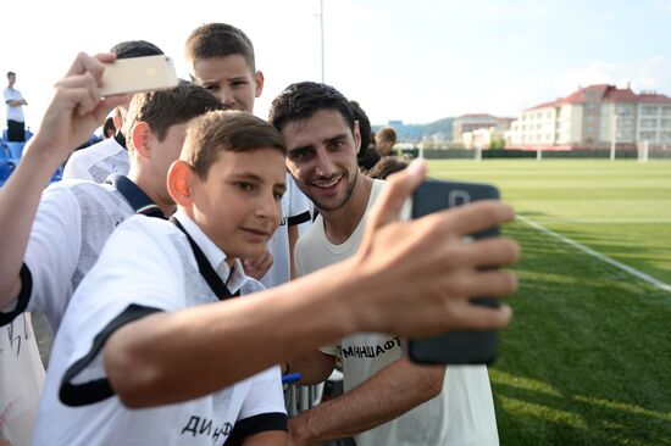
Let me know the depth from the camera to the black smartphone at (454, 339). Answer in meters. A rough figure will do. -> ~0.83m
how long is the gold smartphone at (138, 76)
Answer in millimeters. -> ~94mm
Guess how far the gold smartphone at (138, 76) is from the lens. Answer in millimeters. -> ~1193mm
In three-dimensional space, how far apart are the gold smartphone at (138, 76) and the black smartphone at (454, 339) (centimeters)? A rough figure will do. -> ~60cm
